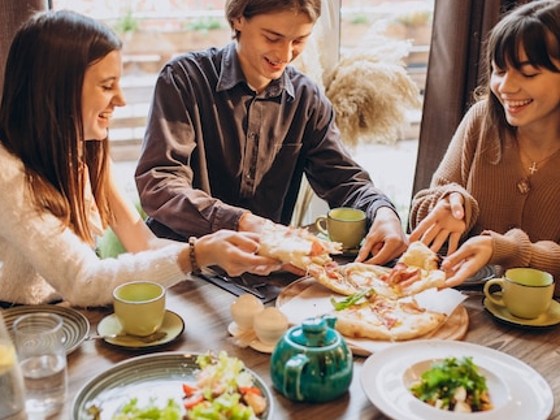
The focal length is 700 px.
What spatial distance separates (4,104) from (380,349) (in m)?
0.98

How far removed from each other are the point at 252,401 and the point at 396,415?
23 centimetres

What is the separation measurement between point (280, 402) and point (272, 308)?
0.77 ft

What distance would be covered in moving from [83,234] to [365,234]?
772mm

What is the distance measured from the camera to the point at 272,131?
226 centimetres

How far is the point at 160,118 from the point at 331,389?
1136mm

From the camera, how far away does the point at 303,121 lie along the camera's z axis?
2.29 meters

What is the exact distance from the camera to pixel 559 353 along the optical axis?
141 cm

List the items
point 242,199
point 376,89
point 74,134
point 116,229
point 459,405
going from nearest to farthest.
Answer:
point 459,405 < point 74,134 < point 116,229 < point 242,199 < point 376,89

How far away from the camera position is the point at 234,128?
2.21m

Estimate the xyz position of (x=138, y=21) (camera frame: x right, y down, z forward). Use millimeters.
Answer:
(-554, -738, 2711)

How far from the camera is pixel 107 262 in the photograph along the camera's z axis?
59.1 inches

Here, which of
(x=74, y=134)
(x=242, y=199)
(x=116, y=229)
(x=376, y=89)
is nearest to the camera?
(x=74, y=134)

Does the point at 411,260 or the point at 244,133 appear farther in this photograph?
the point at 244,133

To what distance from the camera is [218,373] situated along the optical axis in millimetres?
1162

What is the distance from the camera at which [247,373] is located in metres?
1.18

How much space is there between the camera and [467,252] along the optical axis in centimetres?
164

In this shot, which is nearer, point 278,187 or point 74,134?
point 74,134

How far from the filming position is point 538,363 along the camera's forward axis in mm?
1365

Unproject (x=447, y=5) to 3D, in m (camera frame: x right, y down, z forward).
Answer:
(0.65, -0.80, 2.79)

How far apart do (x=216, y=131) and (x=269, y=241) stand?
67 cm

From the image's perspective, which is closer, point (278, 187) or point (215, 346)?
point (215, 346)

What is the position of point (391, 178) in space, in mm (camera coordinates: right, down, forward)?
(543, -153, 3474)
